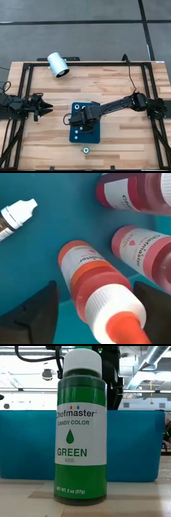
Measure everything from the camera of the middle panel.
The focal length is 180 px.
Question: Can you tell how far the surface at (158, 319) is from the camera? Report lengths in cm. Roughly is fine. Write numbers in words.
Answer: Eight centimetres

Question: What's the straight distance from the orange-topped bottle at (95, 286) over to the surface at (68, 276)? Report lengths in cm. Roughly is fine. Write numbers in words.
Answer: Three centimetres

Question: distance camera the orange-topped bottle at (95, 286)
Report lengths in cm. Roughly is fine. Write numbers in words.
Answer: Nine centimetres

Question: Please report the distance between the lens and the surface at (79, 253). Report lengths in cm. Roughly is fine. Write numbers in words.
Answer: Thirteen centimetres

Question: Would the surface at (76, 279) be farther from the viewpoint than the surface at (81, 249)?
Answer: No

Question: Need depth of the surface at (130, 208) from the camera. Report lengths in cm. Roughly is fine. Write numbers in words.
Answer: Twelve centimetres

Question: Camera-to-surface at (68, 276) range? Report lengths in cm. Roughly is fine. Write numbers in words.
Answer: Twelve centimetres

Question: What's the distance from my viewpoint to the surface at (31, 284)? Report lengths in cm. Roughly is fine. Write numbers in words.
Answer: Seventeen centimetres

